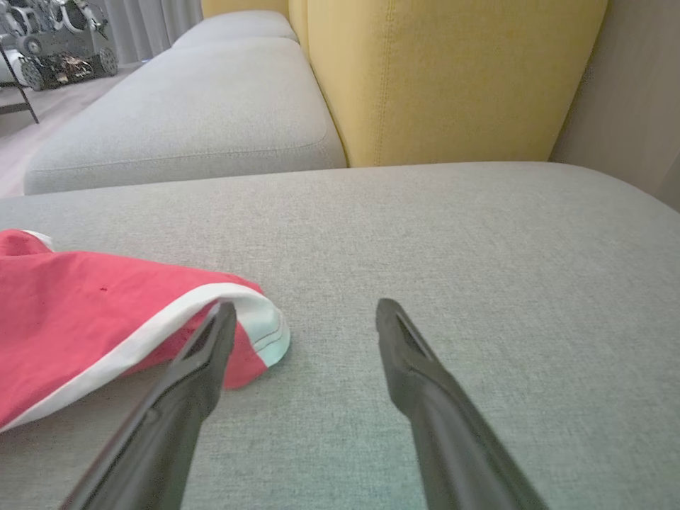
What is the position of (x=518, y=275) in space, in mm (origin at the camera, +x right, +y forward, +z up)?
(123, 255, -15)

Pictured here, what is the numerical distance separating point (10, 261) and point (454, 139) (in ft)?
1.746

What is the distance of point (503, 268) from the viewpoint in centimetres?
26.1

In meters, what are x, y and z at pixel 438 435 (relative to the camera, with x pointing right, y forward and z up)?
(0.019, 0.068, -0.035)

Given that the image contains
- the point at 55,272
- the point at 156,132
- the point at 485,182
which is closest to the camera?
the point at 55,272

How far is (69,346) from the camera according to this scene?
0.154 meters

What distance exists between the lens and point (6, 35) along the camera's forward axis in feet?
8.278

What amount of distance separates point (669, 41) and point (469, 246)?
390 millimetres

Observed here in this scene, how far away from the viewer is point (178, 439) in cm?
6.3

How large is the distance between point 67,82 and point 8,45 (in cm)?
60.2

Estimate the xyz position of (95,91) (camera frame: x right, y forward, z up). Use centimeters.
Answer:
(-170.2, 232.1, 115.0)

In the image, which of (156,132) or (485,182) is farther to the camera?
(156,132)

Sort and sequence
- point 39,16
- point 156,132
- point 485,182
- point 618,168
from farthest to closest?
point 39,16
point 156,132
point 618,168
point 485,182

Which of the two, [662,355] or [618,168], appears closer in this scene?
[662,355]

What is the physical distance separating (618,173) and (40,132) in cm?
234.0

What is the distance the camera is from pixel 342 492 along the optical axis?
14.3cm

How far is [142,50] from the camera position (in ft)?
10.170

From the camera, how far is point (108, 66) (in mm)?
2709

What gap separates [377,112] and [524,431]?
0.463 m

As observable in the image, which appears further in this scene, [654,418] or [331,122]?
[331,122]

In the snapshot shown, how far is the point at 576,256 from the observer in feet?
0.904

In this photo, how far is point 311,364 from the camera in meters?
0.190

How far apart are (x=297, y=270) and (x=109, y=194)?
0.853 ft
